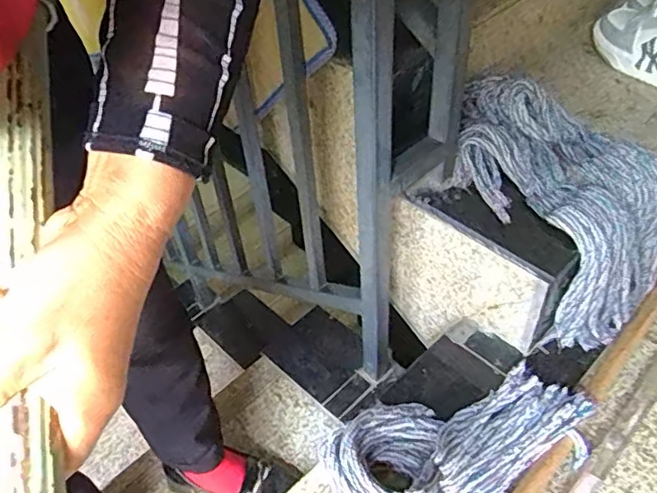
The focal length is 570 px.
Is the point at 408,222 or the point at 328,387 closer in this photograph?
the point at 408,222

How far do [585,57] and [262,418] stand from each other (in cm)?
82.2

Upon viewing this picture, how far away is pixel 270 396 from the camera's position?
952 millimetres

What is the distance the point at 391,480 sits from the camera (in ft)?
2.27

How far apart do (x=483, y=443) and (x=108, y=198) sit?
57.5 centimetres

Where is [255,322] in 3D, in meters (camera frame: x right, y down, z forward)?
(-0.170, 0.176, 1.310)

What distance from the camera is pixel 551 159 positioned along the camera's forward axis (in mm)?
778

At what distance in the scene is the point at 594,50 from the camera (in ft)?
3.29

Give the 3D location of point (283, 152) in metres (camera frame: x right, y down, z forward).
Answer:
(-0.078, -0.161, 0.971)

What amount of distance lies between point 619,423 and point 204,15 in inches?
26.36

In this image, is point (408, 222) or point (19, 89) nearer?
point (19, 89)

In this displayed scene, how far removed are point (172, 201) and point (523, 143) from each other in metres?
0.66

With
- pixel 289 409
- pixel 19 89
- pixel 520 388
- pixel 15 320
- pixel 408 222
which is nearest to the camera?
pixel 15 320

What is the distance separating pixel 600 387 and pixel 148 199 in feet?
2.30

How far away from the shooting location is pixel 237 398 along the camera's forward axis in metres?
0.96

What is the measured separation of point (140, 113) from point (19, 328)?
10.5 centimetres

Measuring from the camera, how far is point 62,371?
23.1cm

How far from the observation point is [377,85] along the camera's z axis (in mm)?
579

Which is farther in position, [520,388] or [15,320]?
[520,388]

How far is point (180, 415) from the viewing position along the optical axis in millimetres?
697

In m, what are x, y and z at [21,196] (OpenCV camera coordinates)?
(-0.145, -0.024, 0.265)

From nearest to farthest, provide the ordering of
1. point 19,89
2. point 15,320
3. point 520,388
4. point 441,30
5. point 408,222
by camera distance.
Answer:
point 15,320 → point 19,89 → point 441,30 → point 520,388 → point 408,222

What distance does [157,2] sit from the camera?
0.26m
